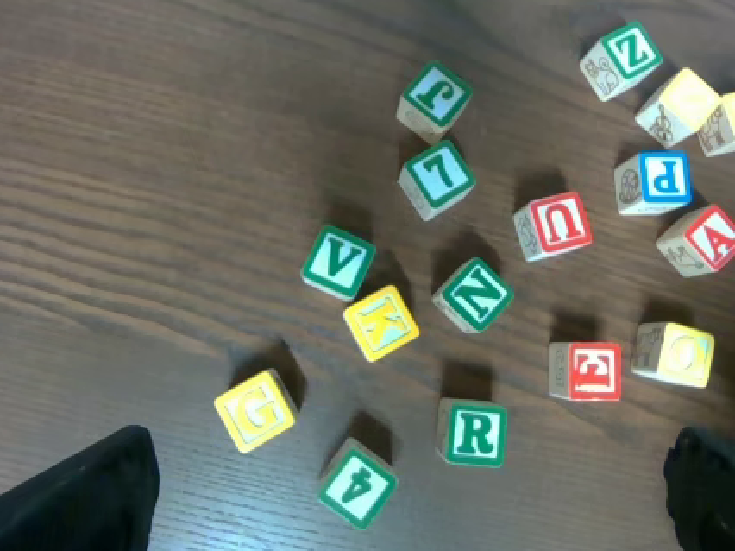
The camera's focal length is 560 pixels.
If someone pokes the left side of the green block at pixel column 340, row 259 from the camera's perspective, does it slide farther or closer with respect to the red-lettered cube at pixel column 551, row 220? Closer
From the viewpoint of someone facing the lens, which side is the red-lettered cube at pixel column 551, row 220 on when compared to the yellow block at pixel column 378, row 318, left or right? Left
